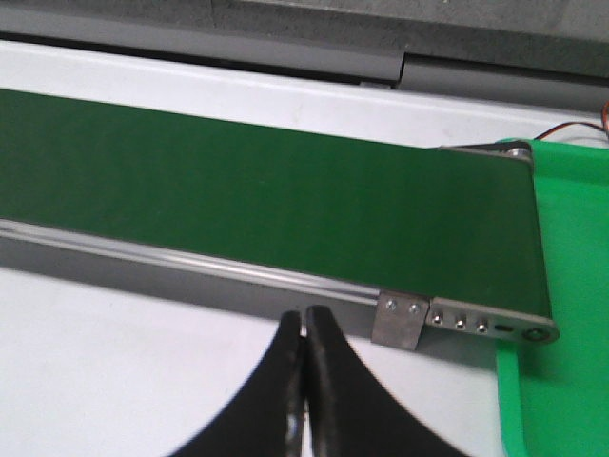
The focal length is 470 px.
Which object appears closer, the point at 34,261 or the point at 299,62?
the point at 34,261

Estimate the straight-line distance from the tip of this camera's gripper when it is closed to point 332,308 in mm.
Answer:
230

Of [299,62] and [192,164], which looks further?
[299,62]

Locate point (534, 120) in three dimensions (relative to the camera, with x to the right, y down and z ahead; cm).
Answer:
(26.2, -10.9, 53.3)

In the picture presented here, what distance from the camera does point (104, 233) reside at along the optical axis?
1.116 feet

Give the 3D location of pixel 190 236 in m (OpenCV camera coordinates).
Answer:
(-0.080, 0.014, 0.340)

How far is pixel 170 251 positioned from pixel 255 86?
308 millimetres

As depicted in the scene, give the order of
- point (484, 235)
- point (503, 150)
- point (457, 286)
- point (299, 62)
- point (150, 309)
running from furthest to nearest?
point (299, 62)
point (503, 150)
point (150, 309)
point (484, 235)
point (457, 286)

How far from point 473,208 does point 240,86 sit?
0.338 meters

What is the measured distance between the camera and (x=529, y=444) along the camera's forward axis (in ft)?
1.019

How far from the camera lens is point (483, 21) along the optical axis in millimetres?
488

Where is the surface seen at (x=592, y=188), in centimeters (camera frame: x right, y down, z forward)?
(28.3, -2.9, 46.1)

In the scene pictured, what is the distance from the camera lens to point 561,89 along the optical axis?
0.531 m

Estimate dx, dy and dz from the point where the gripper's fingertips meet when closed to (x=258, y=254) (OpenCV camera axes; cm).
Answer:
(-3.3, -0.6, 21.4)

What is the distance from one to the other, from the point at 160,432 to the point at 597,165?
445mm

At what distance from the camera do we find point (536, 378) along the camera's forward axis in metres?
0.340

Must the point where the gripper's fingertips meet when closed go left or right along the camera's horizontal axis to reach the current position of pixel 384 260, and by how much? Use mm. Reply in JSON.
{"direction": "right", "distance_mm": 55}

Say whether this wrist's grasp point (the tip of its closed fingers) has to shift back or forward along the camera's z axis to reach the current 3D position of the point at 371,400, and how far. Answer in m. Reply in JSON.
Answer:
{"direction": "back", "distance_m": 0.043}

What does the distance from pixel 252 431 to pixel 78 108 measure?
441 millimetres

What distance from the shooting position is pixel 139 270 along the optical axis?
1.227 feet

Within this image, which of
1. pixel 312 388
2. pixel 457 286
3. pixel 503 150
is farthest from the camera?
pixel 503 150

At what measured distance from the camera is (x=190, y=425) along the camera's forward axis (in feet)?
1.052

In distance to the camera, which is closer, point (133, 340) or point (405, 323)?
point (405, 323)

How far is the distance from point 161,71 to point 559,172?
1.546 feet

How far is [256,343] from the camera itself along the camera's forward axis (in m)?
0.360

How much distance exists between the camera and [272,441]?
0.063 m

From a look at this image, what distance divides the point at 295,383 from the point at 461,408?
290mm
